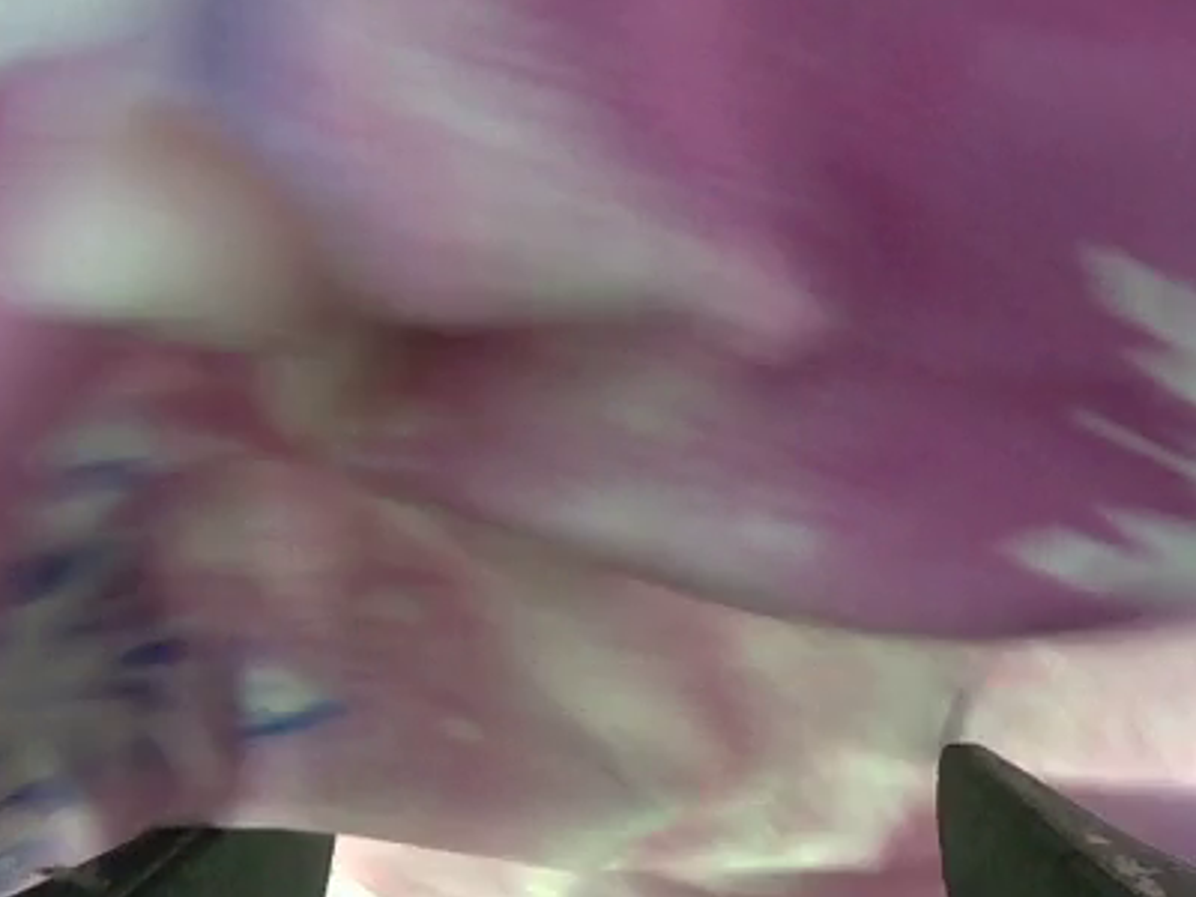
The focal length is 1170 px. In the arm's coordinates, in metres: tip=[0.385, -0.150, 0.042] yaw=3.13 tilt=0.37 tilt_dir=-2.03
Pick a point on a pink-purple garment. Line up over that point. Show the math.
Pink-purple garment: pixel (898, 324)
Spot straight below the gripper: (622, 743)
Offset right in the image ≈ 0.035 m
Offset up in the image ≈ 0.051 m
Image right, in the arm's axes = (cos(yaw), sin(yaw)) = (cos(3.13), sin(3.13)) = (-1.000, 0.012)
Image up, in the arm's axes = (-sin(yaw), cos(yaw)) = (-0.012, -1.000)
Move = offset right × image right + offset up × image up = 0.035 × (-1.000, 0.012) + 0.051 × (-0.012, -1.000) = (-0.036, -0.051) m
Target = tip + move = (0.385, -0.150) + (-0.036, -0.051) = (0.349, -0.201) m
Length of the move = √((-0.036)² + (-0.051)²) = 0.062 m
Lined up to begin with (within 0.02 m)? 0.062 ≥ 0.02, so no
